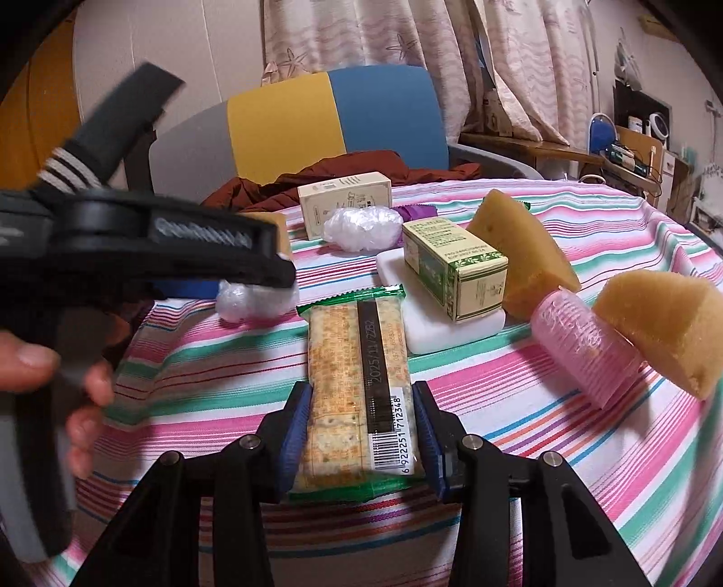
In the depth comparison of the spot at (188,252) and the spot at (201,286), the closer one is the spot at (188,252).
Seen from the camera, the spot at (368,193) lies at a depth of 26.6 cm.
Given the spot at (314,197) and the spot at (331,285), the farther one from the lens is the spot at (314,197).
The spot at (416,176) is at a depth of 51.1 cm.
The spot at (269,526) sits 8.4 cm from the camera.
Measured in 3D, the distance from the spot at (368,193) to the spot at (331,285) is 12.1 cm.
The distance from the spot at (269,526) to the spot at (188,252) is 10.5 cm.
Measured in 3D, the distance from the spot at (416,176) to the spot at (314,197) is 34.5 cm.
